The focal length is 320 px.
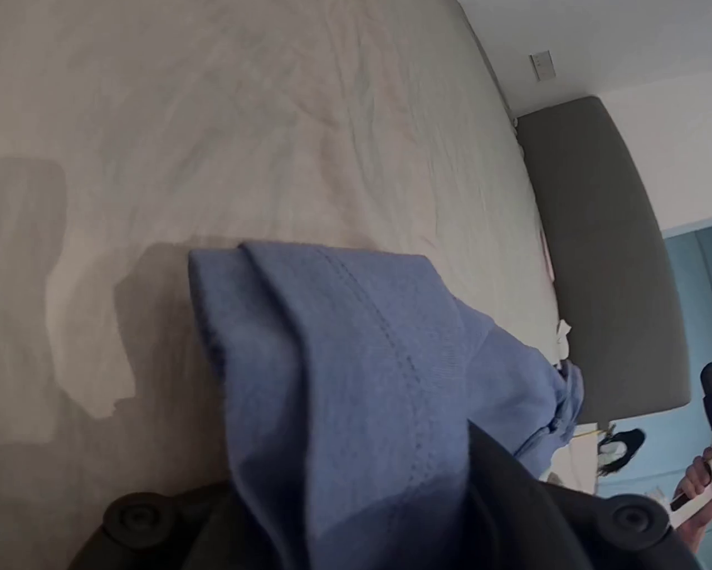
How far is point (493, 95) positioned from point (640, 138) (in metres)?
0.931

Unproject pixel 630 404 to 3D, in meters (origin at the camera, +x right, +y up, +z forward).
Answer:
(0.940, -0.452, 0.775)

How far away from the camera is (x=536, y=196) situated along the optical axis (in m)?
1.202

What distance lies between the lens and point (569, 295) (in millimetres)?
1028

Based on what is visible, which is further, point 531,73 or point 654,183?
point 531,73

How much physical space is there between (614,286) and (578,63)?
106.4 cm

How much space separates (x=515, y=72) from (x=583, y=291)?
105.1 centimetres

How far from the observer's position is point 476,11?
0.875 meters

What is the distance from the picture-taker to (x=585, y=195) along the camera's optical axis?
3.448ft

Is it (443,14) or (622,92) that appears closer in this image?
(443,14)

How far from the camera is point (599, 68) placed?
0.959 metres

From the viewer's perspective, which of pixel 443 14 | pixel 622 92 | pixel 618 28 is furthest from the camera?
pixel 622 92

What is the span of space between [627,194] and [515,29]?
850 mm

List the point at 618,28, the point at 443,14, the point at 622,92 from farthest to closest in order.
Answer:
the point at 622,92 → the point at 618,28 → the point at 443,14

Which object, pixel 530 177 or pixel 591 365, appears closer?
pixel 591 365

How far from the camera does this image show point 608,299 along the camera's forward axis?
921mm

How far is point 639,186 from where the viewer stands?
0.894m

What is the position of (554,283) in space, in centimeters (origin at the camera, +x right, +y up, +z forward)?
(76.7, -0.9, 107.1)

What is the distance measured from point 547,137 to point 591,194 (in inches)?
15.29

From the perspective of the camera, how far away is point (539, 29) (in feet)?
2.889

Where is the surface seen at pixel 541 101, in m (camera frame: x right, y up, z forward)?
(0.939, 0.936, 1.243)

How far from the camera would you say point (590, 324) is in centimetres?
94.9

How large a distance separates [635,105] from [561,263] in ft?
3.218
